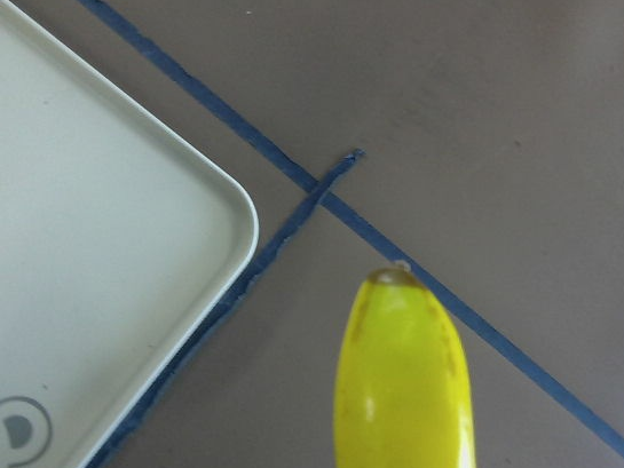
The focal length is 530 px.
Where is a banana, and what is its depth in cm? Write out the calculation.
Location: (403, 417)
Edge pixels: (334, 399), (469, 391)
Size in the image = sqrt((469 - 334)**2 + (399 - 391)**2) = 135 px
True size ~ 3.9 cm
Distance from the camera = focal length * true size / size in the image = 530 * 3.9 / 135 = 15.3 cm
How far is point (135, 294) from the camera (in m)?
0.285
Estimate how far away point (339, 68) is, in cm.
31.9
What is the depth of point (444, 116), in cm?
32.5
